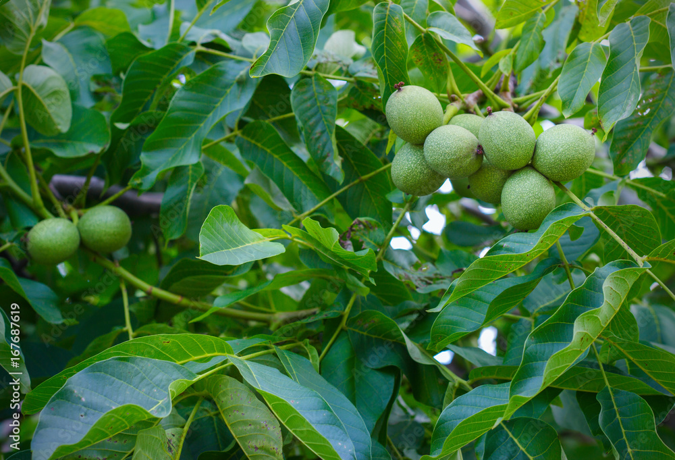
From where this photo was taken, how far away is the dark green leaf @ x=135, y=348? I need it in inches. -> 15.4 in
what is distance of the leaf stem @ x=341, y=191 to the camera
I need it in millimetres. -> 543 mm
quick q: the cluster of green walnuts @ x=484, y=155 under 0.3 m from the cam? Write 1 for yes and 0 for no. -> 0
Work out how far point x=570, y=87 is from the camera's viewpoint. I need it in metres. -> 0.449 m
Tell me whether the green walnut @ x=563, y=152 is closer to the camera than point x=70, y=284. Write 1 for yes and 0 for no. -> 1
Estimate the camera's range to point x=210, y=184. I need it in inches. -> 24.5 in
